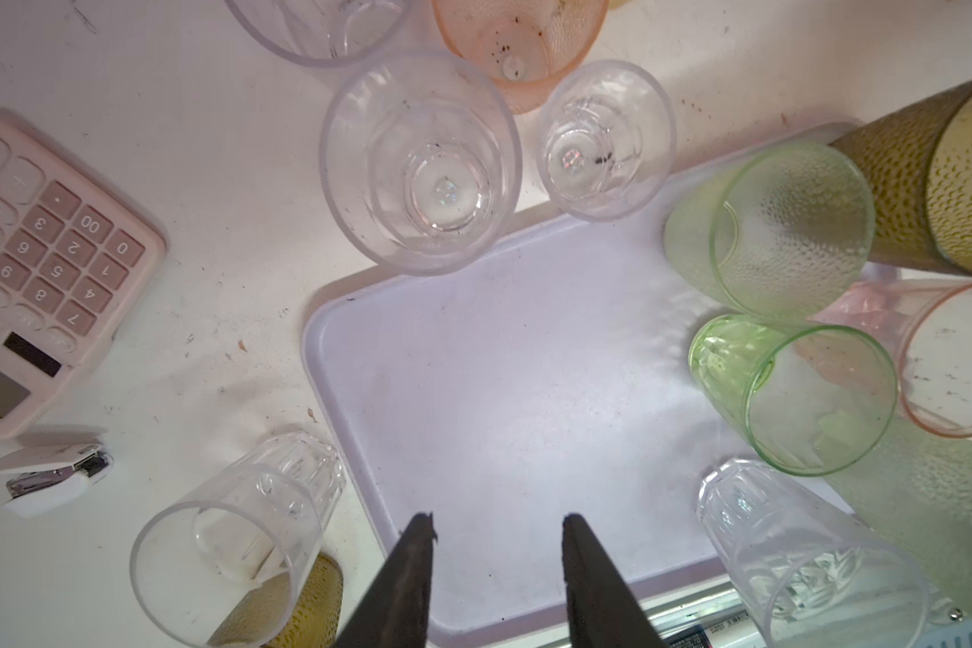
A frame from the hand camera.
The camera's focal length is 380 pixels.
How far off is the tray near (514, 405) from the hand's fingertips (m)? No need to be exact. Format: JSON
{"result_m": 0.17}
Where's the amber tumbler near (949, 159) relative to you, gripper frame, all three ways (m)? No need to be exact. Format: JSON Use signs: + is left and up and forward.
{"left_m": -0.18, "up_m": 0.07, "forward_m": 0.10}
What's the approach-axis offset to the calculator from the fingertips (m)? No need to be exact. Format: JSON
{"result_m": 0.16}
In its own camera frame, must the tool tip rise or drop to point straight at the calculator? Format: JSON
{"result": "up"}
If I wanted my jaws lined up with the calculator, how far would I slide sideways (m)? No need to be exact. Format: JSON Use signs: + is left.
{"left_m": 0.27}
